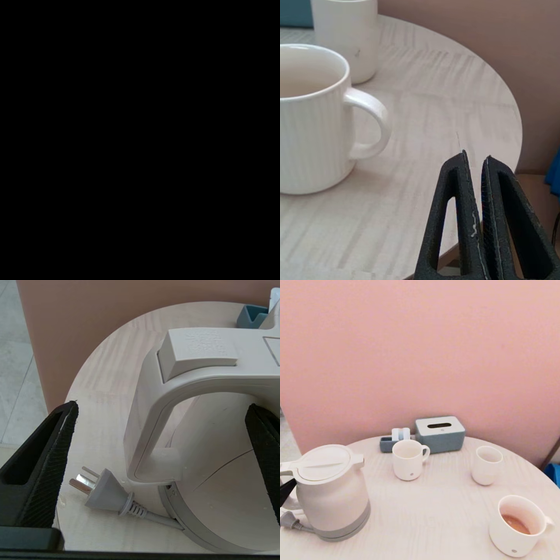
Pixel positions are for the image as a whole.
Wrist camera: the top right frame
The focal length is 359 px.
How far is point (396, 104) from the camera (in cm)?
40.9
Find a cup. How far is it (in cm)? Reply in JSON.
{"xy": [288, 117], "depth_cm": 24.0}
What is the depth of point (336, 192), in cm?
30.9
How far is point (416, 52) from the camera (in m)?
0.514
